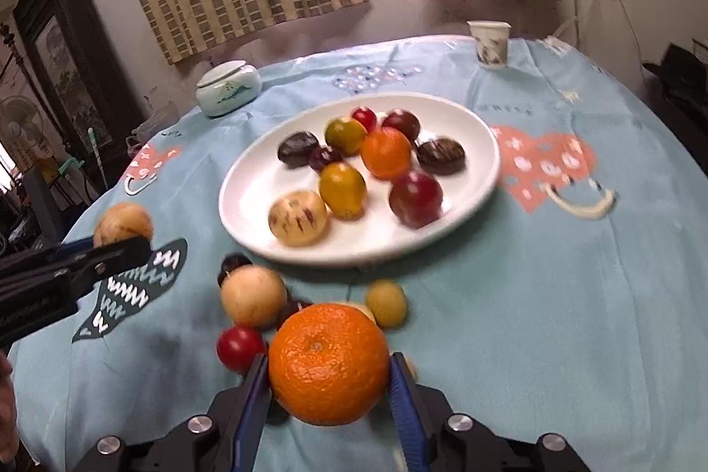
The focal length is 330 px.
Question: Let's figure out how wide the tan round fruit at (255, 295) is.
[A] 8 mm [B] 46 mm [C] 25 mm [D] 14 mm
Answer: B

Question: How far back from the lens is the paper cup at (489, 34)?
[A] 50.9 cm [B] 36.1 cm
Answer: B

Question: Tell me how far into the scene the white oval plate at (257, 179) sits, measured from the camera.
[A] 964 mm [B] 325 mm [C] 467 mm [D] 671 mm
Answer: B

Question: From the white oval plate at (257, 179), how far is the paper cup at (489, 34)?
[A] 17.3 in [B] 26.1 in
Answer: A

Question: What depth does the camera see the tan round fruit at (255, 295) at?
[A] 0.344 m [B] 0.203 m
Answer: B

